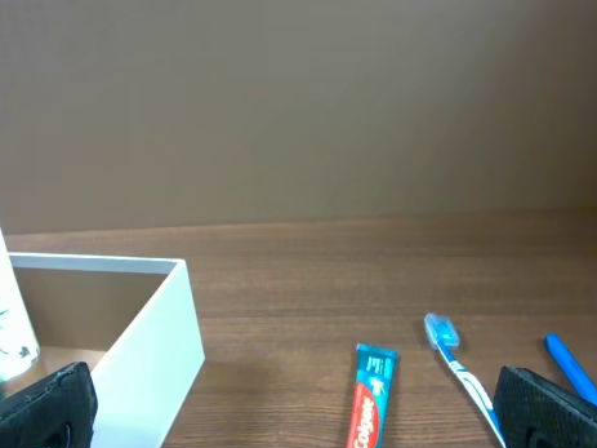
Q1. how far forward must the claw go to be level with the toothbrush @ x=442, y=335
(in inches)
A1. approx. 9.0 inches

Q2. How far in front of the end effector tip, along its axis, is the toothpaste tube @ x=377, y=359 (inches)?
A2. approx. 7.9 inches

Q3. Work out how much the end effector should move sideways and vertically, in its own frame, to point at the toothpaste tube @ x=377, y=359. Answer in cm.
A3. right 5.8 centimeters and down 17.0 centimeters

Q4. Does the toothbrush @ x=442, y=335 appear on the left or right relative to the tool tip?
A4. right

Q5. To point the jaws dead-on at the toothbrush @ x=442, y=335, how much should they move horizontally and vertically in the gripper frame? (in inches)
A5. right 4.8 inches and down 6.6 inches

